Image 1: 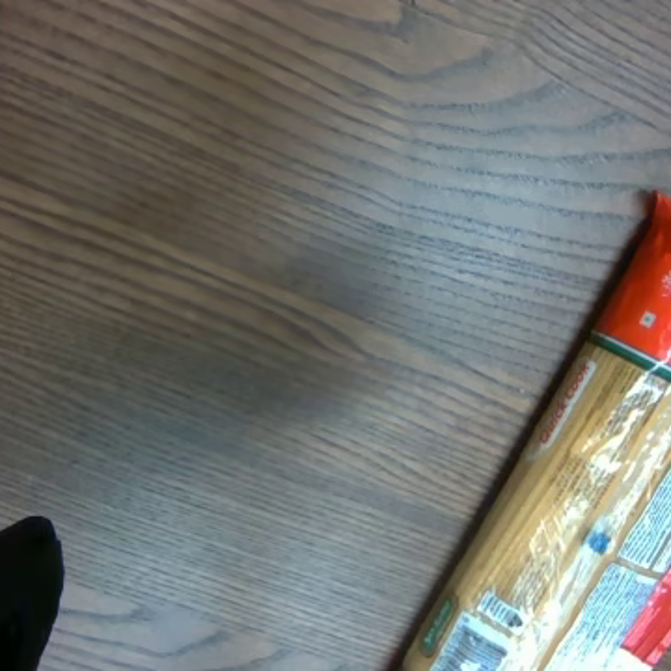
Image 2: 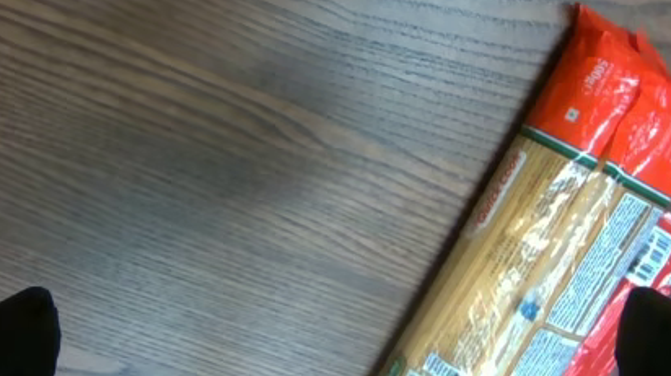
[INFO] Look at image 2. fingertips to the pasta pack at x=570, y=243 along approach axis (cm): 13.2
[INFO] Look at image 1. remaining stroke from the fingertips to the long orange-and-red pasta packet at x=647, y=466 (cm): 13.3
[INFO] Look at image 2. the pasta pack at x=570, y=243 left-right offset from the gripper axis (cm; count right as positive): 11.6
